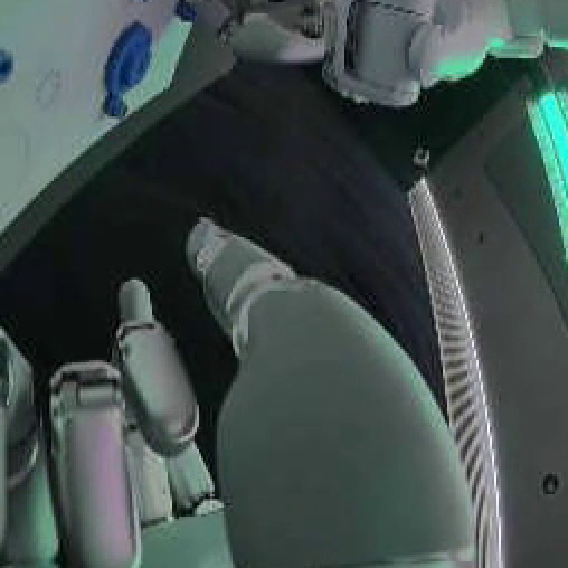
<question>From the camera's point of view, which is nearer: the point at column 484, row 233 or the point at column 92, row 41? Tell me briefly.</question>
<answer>The nearer one is the point at column 92, row 41.</answer>
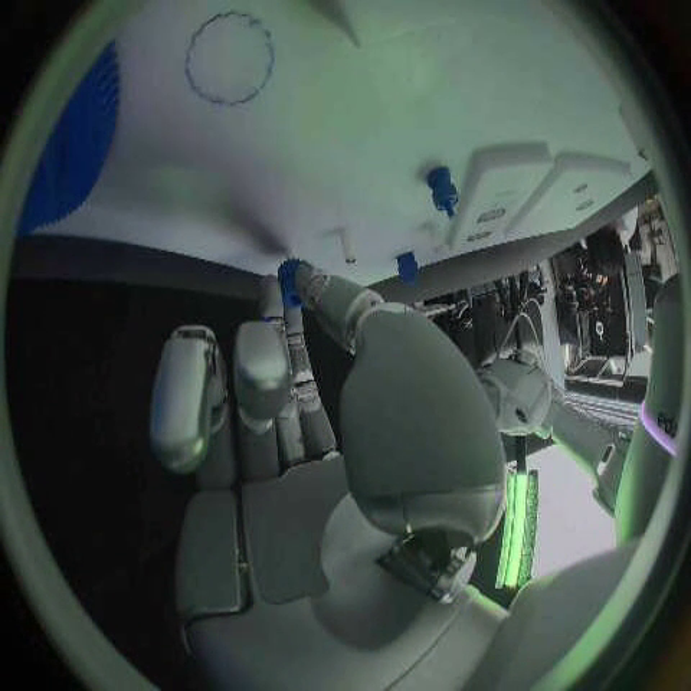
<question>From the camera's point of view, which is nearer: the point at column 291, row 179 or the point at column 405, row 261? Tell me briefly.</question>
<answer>The nearer one is the point at column 291, row 179.</answer>
